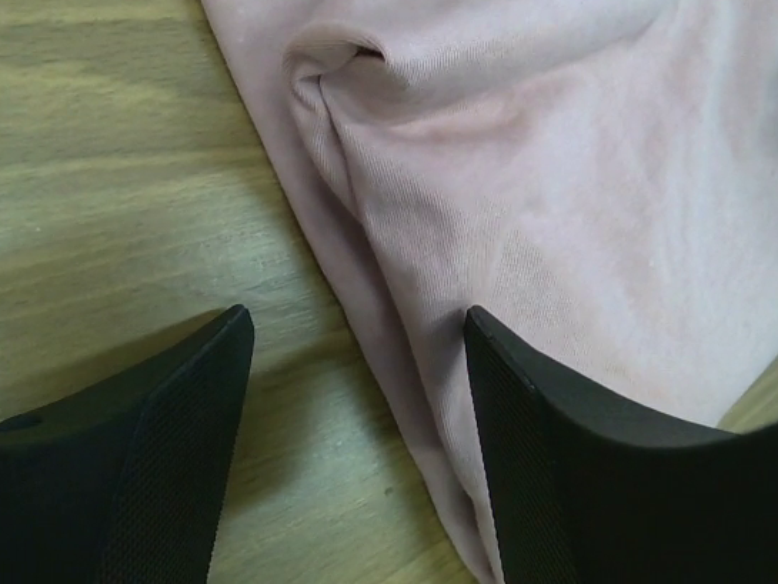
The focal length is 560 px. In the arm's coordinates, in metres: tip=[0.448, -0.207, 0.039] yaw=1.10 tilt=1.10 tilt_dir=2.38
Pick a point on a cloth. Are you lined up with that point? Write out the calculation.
Cloth: pixel (538, 112)
Spot straight below the gripper: (325, 320)
Gap right in the picture ≈ 0.052 m
Gap up in the picture ≈ 0.063 m
Picture right, in the arm's axes = (cos(yaw), sin(yaw)) = (cos(1.10), sin(1.10)) = (0.454, 0.891)
Picture up, in the arm's axes = (-sin(yaw), cos(yaw)) = (-0.891, 0.454)
Move = gap right × picture right + gap up × picture up = 0.052 × (0.454, 0.891) + 0.063 × (-0.891, 0.454) = (-0.033, 0.075) m
Goal = tip + move = (0.448, -0.207) + (-0.033, 0.075) = (0.415, -0.132) m
Length of the move = √((-0.033)² + 0.075²) = 0.082 m
Lined up (within 0.02 m)? 0.082 ≥ 0.02, so no
